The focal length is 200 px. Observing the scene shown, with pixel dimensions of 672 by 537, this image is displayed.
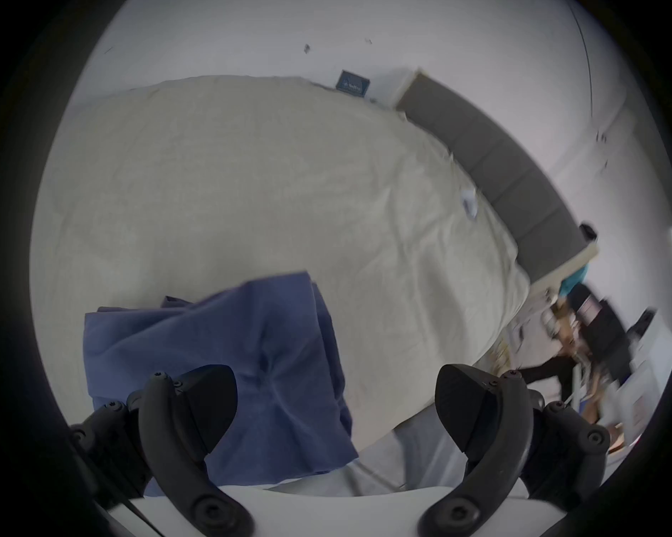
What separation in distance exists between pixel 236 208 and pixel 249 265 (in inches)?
3.25

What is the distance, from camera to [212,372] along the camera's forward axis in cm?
6.9

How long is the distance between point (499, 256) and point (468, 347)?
0.408 metres

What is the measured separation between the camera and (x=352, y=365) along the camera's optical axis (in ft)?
0.696

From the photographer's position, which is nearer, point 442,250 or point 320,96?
point 442,250

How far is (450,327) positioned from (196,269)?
392 millimetres

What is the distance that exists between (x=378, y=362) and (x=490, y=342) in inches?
14.37

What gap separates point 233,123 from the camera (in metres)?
0.305

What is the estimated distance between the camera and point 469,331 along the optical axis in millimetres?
340

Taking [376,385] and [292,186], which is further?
[292,186]

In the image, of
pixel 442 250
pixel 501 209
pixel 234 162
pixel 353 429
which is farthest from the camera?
pixel 501 209

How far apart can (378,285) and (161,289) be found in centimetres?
26.9

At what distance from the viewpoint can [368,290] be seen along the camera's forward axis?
270 mm

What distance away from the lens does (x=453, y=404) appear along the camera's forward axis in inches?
2.65

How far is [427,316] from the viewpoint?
299mm

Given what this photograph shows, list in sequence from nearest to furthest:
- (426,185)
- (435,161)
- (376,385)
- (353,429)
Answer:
(353,429), (376,385), (426,185), (435,161)

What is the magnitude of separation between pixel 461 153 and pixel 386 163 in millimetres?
496

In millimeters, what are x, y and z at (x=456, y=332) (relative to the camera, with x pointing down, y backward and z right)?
(118, -319, 223)

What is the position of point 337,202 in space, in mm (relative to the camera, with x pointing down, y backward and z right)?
(-108, -316, 3)

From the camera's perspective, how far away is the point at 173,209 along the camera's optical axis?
0.620ft

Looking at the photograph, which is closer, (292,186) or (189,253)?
(189,253)

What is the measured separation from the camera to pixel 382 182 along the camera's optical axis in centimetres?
40.5

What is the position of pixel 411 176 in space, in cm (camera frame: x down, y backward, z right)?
(-25.3, -49.1, 20.7)
